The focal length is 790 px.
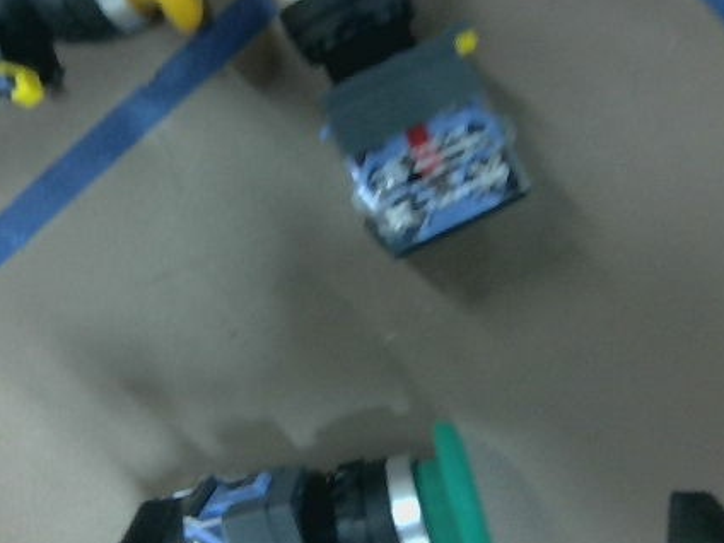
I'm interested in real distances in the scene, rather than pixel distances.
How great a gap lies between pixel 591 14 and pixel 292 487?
12.3 cm

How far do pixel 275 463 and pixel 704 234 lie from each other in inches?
4.41

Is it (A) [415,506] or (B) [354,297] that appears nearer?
(A) [415,506]

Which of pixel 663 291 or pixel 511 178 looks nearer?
pixel 511 178

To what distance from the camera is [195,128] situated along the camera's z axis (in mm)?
179

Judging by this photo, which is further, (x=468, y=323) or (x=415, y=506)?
(x=468, y=323)

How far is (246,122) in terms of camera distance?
0.588ft

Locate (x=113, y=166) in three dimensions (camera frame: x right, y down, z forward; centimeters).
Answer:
(-5.7, -2.4, 18.0)

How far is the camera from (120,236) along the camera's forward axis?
0.18m

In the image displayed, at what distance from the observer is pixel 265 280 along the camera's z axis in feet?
0.60

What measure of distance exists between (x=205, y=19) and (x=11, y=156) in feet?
0.18

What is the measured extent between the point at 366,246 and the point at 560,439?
0.209 ft

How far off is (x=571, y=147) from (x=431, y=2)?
46 mm

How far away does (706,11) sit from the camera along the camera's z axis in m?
0.18

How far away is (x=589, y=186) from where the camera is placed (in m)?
0.18

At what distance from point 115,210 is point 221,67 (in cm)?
4.1

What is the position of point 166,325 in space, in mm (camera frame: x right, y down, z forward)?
(-45, 12, 183)

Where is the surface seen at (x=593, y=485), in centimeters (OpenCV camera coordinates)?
(5.4, 5.0, 18.7)

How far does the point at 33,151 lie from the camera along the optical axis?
0.18m

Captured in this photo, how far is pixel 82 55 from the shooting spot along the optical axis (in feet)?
0.58

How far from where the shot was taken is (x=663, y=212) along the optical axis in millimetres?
182
